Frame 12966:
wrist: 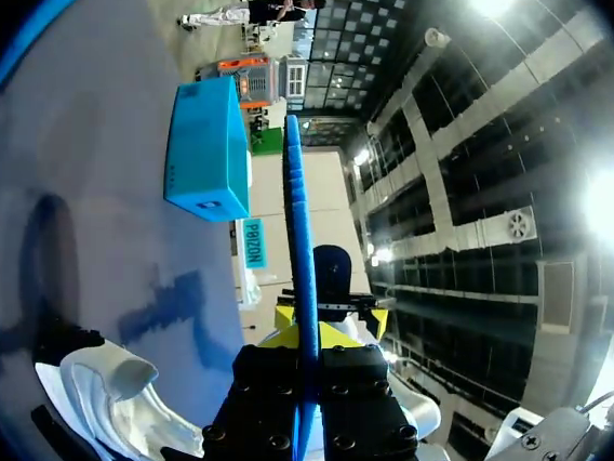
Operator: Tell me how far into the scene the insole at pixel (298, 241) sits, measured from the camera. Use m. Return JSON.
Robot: {"result_m": 0.09}
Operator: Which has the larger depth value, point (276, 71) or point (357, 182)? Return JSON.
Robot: {"result": "point (357, 182)"}
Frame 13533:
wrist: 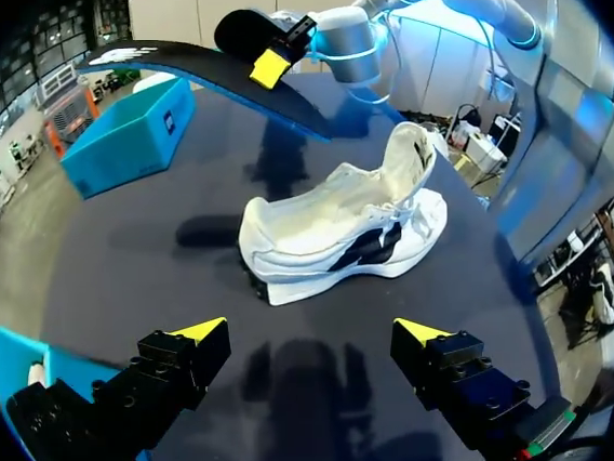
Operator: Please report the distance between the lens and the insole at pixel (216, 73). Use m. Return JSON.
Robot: {"result_m": 0.12}
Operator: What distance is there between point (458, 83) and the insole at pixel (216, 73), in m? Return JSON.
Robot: {"result_m": 2.91}
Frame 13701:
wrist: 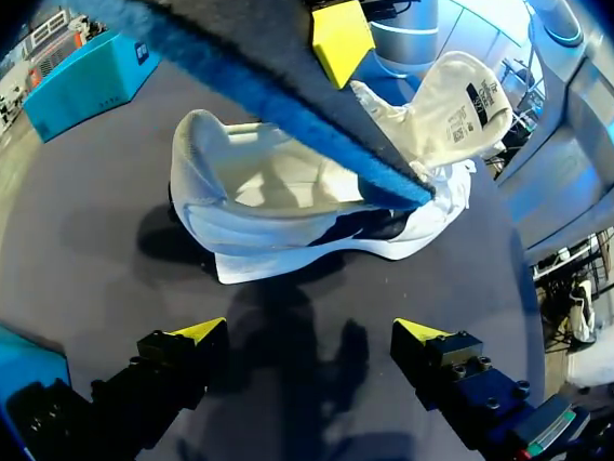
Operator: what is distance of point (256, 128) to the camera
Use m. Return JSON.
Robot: {"result_m": 0.14}
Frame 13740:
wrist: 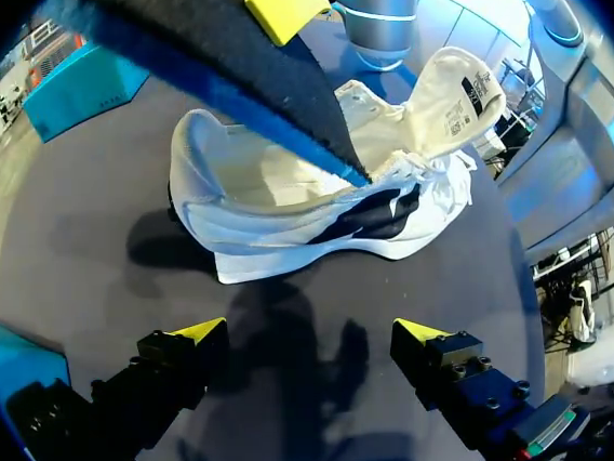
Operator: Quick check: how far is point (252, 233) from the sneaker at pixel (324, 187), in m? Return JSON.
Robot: {"result_m": 0.09}
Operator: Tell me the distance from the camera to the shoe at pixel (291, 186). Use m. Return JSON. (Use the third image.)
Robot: {"result_m": 0.19}
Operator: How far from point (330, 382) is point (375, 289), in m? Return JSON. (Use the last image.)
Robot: {"result_m": 0.09}
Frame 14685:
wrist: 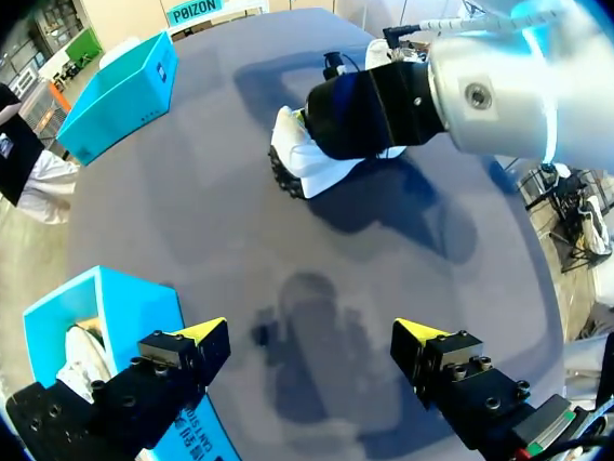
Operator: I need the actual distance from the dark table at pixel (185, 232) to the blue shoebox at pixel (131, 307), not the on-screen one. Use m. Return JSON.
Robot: {"result_m": 0.15}
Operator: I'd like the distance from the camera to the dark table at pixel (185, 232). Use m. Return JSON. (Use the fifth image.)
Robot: {"result_m": 0.30}
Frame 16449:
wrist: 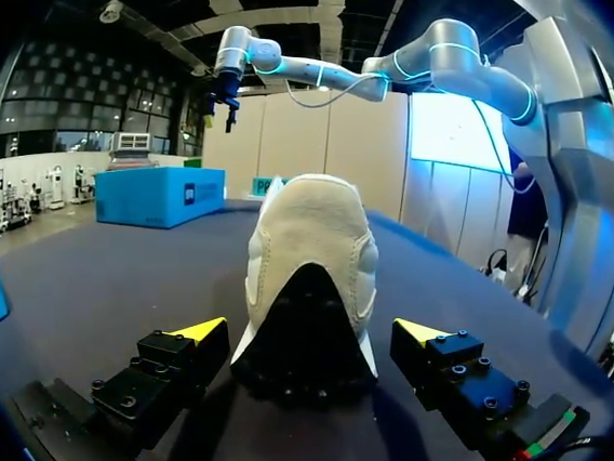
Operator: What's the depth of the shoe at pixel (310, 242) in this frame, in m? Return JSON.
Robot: {"result_m": 0.10}
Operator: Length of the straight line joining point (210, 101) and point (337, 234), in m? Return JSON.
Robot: {"result_m": 0.66}
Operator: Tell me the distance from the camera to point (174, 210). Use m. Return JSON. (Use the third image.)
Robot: {"result_m": 0.20}
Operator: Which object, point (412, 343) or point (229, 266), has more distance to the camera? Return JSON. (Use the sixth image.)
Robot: {"result": "point (229, 266)"}
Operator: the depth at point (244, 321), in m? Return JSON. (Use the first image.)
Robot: {"result_m": 2.02}
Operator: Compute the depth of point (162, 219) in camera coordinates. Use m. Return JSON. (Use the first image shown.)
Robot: {"result_m": 0.38}
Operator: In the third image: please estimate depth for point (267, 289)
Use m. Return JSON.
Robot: {"result_m": 0.18}
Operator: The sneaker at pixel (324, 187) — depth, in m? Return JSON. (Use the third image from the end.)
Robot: {"result_m": 0.20}
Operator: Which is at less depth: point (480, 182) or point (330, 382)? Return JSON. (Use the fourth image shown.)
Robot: {"result": "point (330, 382)"}
